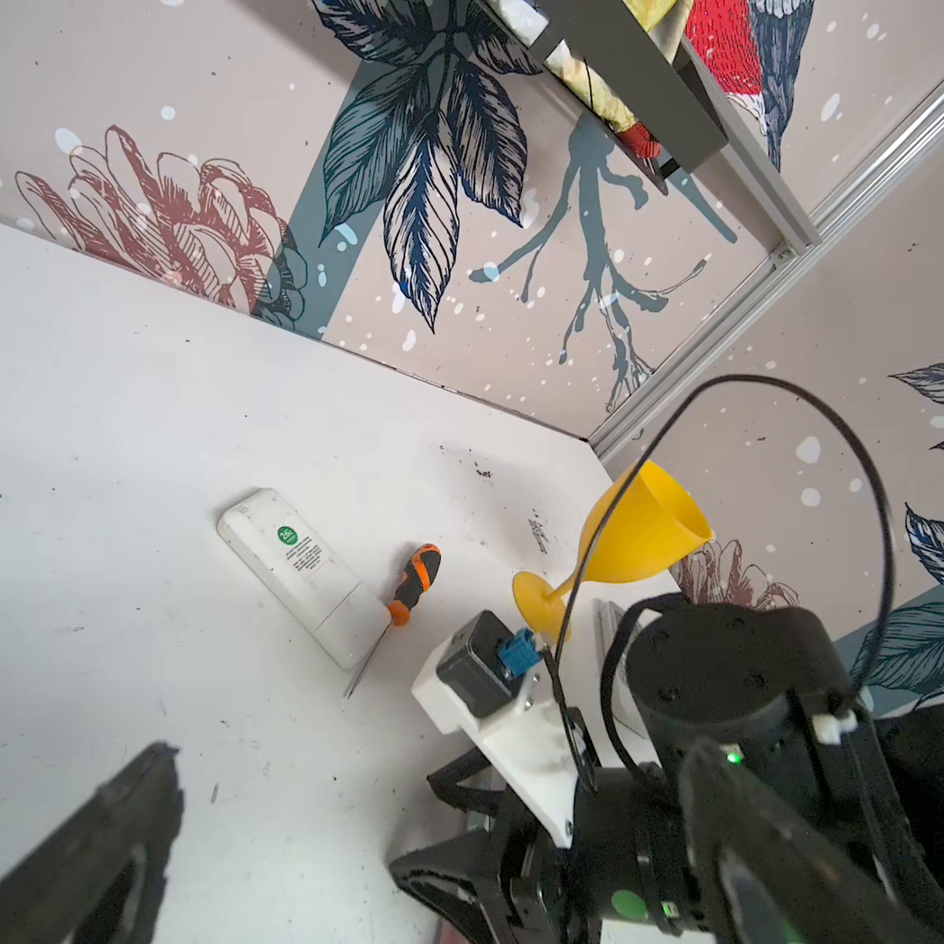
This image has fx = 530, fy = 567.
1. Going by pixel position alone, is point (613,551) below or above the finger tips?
Above.
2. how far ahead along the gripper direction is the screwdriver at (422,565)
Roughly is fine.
Approx. 0.29 meters.
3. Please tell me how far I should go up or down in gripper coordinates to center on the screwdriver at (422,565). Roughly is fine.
Down: 0.17 meters.
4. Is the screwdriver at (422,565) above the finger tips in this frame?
Yes.
